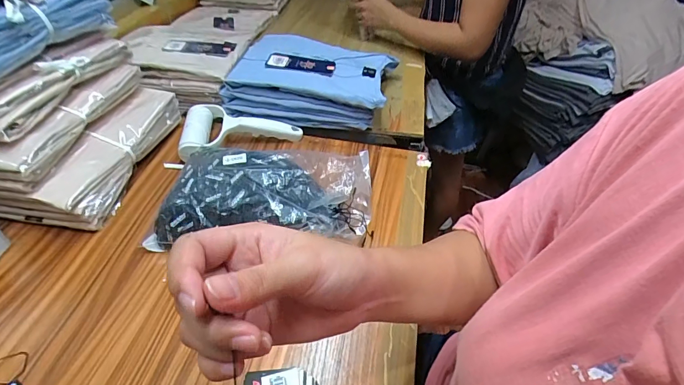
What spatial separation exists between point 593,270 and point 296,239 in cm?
16.4

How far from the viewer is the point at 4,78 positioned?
445 mm

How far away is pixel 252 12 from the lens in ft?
3.288

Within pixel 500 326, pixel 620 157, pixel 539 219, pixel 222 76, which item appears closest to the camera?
pixel 620 157

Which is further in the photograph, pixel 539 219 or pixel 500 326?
pixel 539 219

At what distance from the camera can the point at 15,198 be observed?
464 mm

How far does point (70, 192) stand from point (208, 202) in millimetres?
169

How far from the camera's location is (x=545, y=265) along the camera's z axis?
24.5 centimetres

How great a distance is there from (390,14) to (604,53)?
0.876 m

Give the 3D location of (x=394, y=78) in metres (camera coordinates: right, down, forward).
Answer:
(0.114, -0.245, 0.821)

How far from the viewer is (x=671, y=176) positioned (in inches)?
7.59

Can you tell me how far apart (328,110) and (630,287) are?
1.695 feet

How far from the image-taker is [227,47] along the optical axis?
72.0cm

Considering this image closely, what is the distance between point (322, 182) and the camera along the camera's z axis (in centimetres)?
52.1

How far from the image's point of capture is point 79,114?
1.689 feet

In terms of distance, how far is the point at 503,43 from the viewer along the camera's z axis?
90.2 cm

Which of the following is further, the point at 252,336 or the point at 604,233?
the point at 604,233

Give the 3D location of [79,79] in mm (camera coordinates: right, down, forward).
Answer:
(-362, -156, 527)

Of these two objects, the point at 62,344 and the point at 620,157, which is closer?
the point at 620,157

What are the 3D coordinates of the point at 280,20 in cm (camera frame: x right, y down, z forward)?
(-16.2, -45.6, 101.0)

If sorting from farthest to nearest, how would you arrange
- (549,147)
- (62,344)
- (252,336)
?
(549,147), (62,344), (252,336)

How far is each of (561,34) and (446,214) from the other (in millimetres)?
803

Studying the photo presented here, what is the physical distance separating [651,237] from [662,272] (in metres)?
0.021
